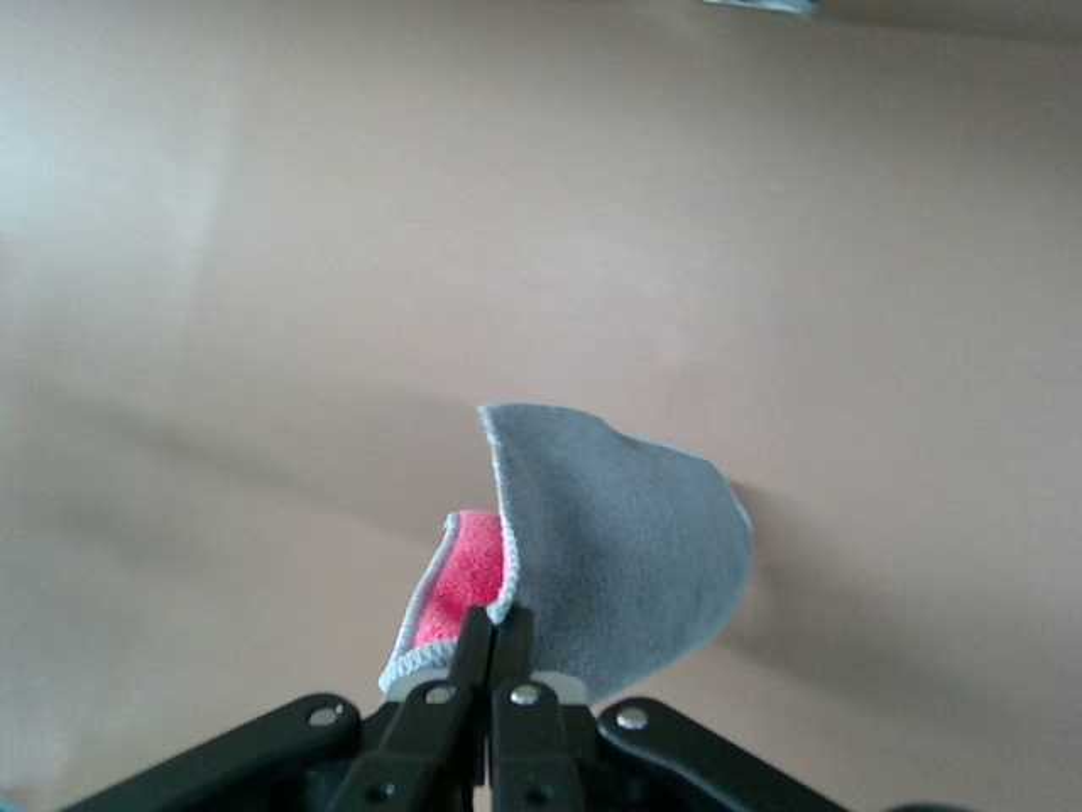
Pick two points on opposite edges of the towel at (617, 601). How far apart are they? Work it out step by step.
Physical size ≈ 10.5 cm
Opposite edges: (445, 537), (713, 637)
Apparent size = √((713 - 445)² + (637 - 537)²) = 286 px
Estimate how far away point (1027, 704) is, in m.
0.42
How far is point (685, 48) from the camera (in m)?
0.48
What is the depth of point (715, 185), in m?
0.47
